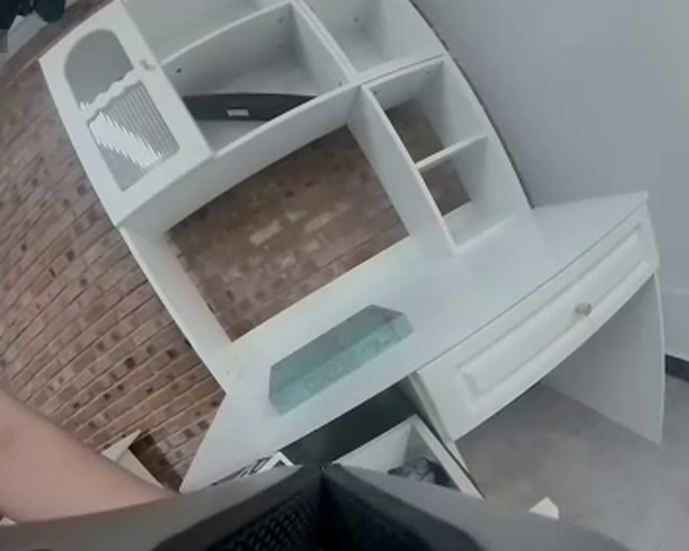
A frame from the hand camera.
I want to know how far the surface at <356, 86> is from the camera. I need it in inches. Estimated at 28.4 inches.
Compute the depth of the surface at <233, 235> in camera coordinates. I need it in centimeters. Close to 96.9 centimeters.
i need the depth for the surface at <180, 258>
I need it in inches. 37.1 inches from the camera.
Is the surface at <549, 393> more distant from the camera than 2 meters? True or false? false
